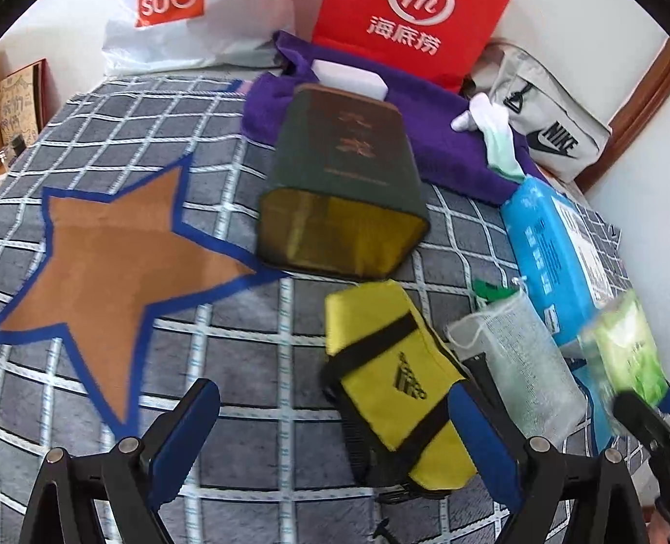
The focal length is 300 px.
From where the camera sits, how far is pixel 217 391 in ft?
0.34

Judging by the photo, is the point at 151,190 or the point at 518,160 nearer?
the point at 151,190

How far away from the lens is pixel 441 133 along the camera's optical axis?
0.32m

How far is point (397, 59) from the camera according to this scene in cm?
32.8

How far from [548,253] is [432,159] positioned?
125mm

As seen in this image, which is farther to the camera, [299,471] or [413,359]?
[413,359]

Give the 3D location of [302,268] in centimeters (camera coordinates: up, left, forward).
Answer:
(0.2, 1.8, 16.9)

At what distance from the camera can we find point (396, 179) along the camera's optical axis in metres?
0.14

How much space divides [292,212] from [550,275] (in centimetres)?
20.3

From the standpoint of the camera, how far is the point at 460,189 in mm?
255

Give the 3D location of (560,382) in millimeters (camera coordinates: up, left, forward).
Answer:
(-70, -152, 148)

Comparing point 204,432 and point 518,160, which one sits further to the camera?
point 518,160

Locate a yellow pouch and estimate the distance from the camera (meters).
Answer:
(393,380), 0.126 meters

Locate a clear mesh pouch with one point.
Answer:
(520, 365)

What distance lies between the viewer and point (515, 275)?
23.0 cm

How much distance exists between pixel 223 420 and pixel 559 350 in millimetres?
232

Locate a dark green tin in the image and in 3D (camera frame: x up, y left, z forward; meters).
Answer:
[340,180], at (0.040, -0.002, 0.127)

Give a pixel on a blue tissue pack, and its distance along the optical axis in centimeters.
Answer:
(554, 253), 19.4 centimeters

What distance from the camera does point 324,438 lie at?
12.3 cm

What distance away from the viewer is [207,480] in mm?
98

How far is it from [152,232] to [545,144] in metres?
0.56
